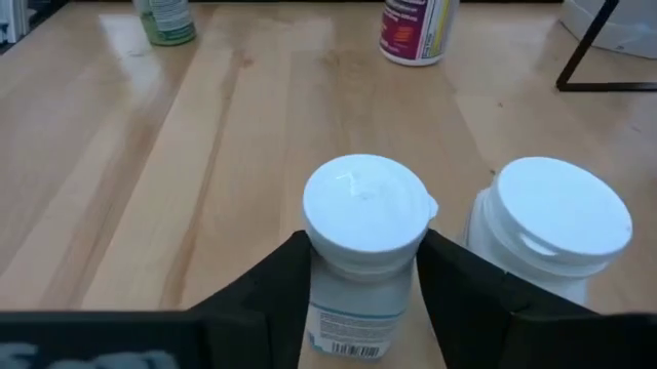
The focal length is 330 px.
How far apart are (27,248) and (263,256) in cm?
13.0

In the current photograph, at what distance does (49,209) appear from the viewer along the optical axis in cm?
19.8

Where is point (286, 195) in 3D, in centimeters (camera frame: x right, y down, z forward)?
(-2.7, 0.5, 20.9)

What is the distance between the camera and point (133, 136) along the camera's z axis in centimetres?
24.3

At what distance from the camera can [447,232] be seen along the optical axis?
7.56 inches

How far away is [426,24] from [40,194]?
0.311 meters

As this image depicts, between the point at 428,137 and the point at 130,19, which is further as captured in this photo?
the point at 130,19

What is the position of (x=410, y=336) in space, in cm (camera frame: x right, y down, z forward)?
(3.7, 6.9, 15.3)

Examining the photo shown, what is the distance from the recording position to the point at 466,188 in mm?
216

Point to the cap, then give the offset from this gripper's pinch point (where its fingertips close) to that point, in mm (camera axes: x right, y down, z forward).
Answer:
(366, 205), offset (1, -13, -8)

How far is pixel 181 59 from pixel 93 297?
23.8 cm

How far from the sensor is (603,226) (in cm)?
9.6

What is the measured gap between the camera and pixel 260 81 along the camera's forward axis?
295mm

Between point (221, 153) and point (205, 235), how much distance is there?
6.8 cm

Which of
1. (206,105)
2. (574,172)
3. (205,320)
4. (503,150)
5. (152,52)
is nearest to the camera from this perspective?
(205,320)

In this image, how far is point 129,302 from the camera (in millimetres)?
162

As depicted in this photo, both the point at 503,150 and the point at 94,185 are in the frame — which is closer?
the point at 94,185

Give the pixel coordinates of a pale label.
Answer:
(355, 328)

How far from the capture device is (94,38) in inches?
13.63
